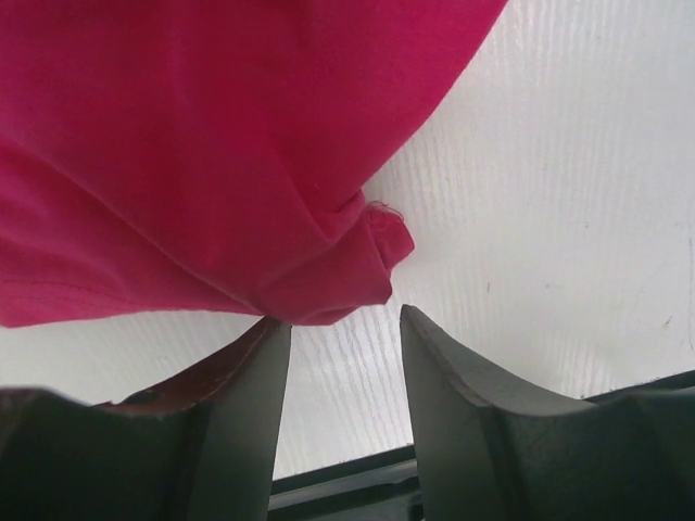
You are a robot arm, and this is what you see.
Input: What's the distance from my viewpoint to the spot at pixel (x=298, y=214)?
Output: 134 millimetres
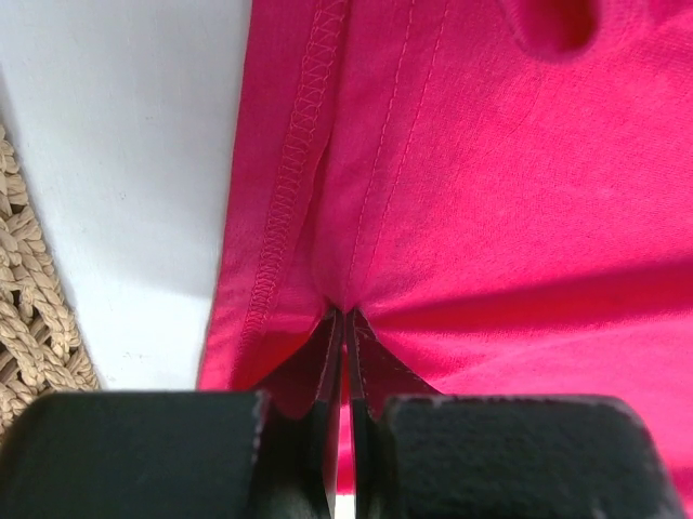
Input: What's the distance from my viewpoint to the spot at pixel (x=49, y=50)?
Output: 97 millimetres
